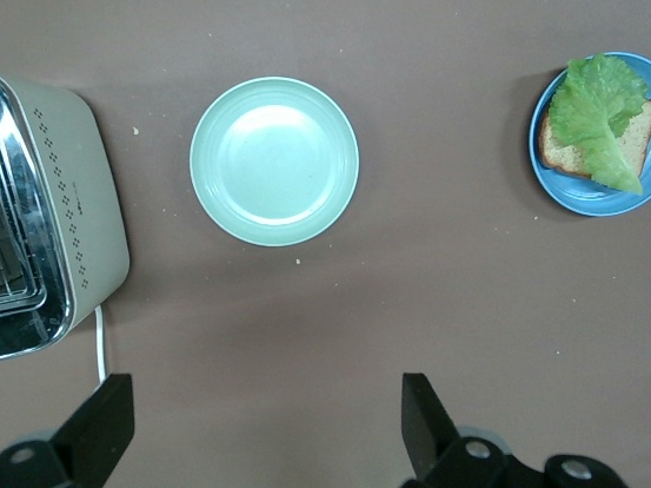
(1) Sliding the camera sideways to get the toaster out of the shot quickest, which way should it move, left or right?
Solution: right
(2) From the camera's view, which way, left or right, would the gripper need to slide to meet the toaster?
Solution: left
